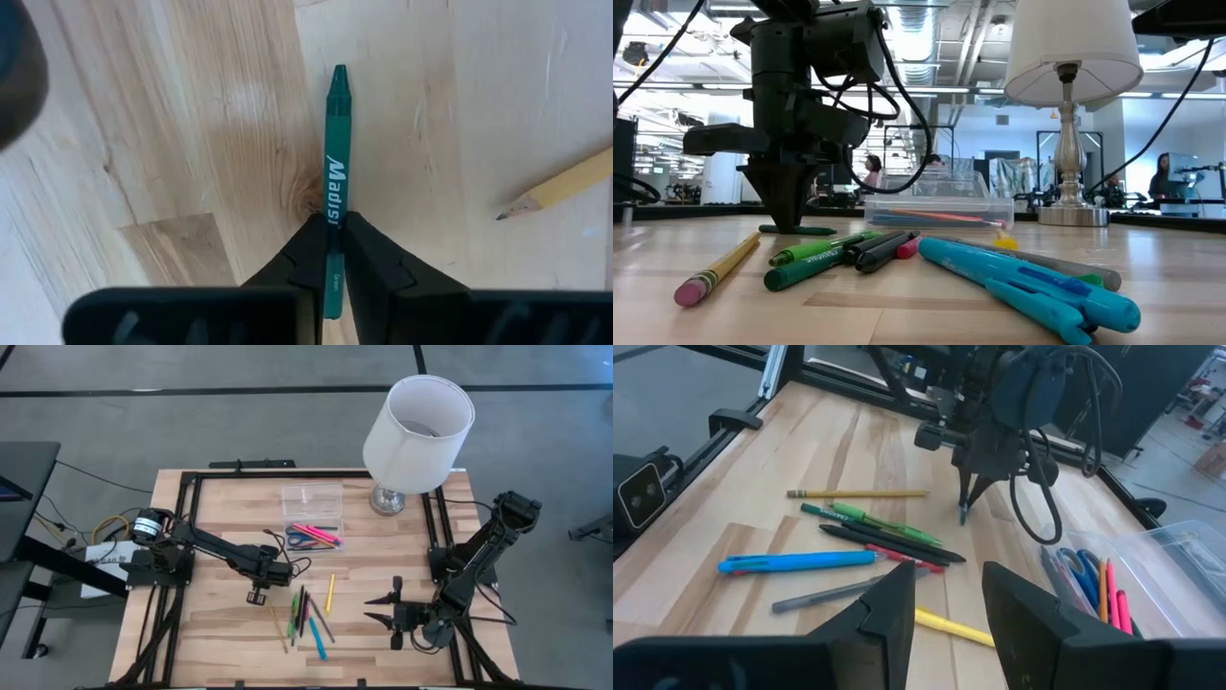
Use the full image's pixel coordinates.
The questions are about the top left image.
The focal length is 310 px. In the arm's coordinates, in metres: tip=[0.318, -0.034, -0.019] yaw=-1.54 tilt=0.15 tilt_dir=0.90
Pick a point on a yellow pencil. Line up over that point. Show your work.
Yellow pencil: pixel (561, 184)
Where the gripper would land: (337, 229)
Error right in the image ~ 0.064 m
Error up in the image ~ 0.021 m
Image right, in the arm's axes = (cos(yaw), sin(yaw)) = (cos(-1.54), sin(-1.54)) = (0.031, -1.000)
Image up, in the arm's axes = (-sin(yaw), cos(yaw)) = (1.000, 0.031)
Move = error right * image right + error up * image up = 0.064 * (0.031, -1.000) + 0.021 * (1.000, 0.031) = (0.023, -0.063) m
New position = tip + move = (0.318, -0.034) + (0.023, -0.063) = (0.341, -0.097) m
Distance to move = sqrt(0.023**2 + (-0.063)**2) = 0.067 m
Lined up already (within 0.02 m)? 0.067 >= 0.02, so no
